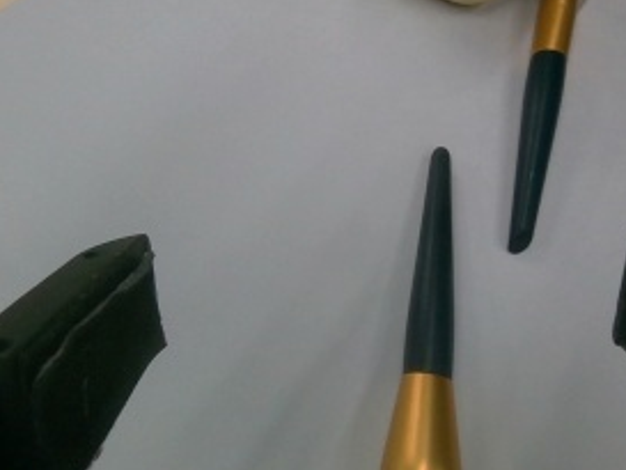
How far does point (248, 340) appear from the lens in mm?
190

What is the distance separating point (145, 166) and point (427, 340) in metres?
0.14

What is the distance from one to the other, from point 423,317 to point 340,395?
4.1 centimetres

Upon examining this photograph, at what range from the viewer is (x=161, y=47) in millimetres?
255

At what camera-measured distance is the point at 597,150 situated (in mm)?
217

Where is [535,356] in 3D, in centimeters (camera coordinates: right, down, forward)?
(8.2, 4.5, 18.1)

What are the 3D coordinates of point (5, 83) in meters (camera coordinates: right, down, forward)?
(-0.151, -0.075, 0.249)

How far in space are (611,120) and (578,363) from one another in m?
0.12

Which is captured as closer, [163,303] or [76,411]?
[76,411]

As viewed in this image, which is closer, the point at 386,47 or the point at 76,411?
the point at 76,411

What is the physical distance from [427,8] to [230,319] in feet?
0.62

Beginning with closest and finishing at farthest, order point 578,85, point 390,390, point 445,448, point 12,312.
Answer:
1. point 12,312
2. point 445,448
3. point 390,390
4. point 578,85

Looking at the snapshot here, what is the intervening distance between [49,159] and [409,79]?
6.75 inches

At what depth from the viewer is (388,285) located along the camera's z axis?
0.20 meters

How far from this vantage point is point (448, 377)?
0.538 feet

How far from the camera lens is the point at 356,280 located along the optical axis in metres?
0.20

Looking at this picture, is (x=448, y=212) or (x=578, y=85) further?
(x=578, y=85)

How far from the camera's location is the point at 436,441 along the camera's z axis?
5.94 inches

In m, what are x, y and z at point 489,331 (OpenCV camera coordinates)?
(0.067, 0.036, 0.186)

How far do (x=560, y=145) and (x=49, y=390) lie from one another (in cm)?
22.1

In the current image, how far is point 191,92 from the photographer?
0.24 metres

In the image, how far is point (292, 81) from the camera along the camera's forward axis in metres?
0.24

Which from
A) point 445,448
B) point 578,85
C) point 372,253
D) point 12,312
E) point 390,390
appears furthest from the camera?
point 578,85
